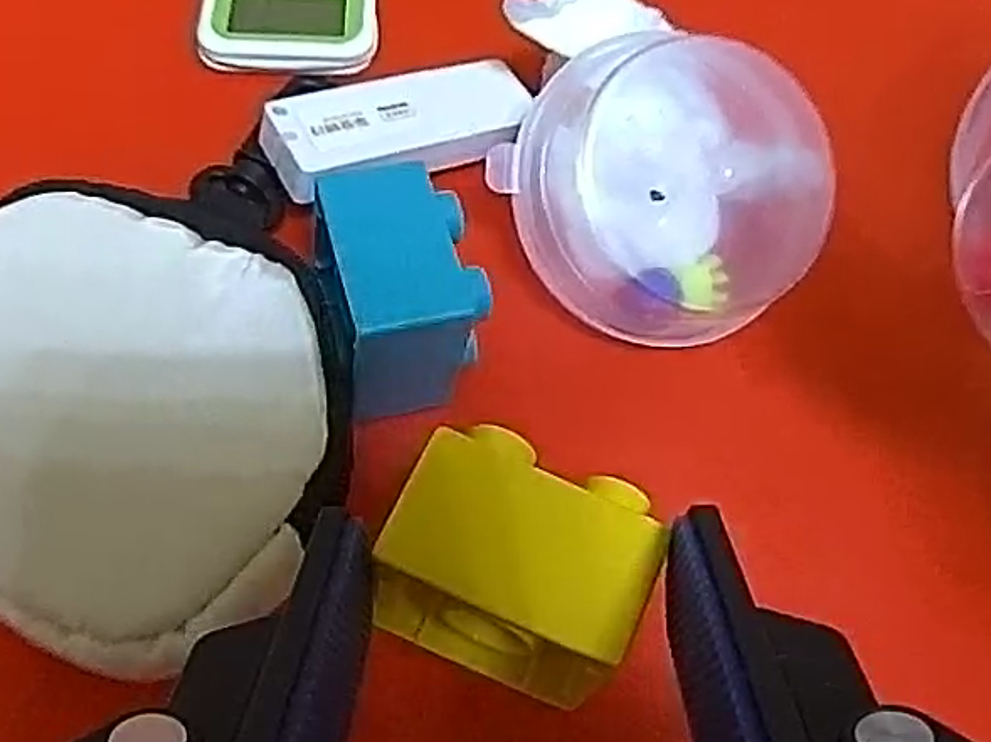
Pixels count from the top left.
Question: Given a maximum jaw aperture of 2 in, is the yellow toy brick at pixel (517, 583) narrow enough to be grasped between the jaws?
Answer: yes

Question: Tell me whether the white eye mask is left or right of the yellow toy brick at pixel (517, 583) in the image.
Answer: left

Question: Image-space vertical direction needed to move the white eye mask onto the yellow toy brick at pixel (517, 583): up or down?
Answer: down

